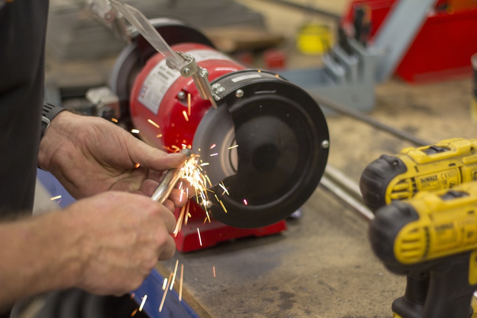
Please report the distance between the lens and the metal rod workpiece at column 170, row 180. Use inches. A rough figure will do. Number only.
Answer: 33
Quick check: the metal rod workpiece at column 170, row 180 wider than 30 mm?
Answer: No.
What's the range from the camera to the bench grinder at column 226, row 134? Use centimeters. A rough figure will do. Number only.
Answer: 91
